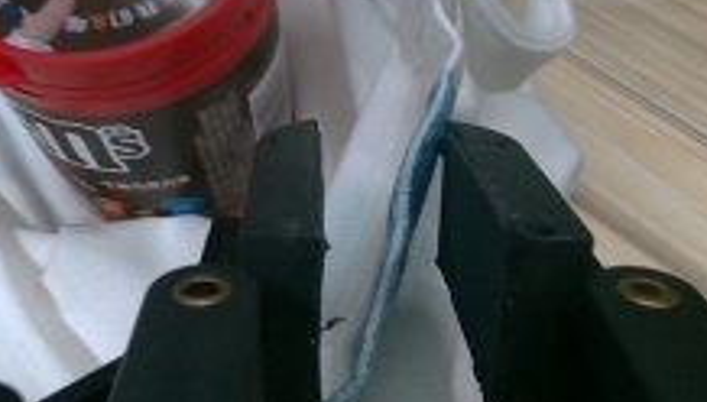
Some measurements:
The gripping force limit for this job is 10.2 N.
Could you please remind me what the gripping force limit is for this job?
The gripping force limit is 10.2 N.

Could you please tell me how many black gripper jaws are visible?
Two jaws

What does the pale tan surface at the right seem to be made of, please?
Wood or wood-look material

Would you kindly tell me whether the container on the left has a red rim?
Yes, it does

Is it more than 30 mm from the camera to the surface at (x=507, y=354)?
Yes

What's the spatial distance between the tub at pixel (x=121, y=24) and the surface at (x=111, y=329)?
64 mm

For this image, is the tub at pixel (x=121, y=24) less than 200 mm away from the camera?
Yes

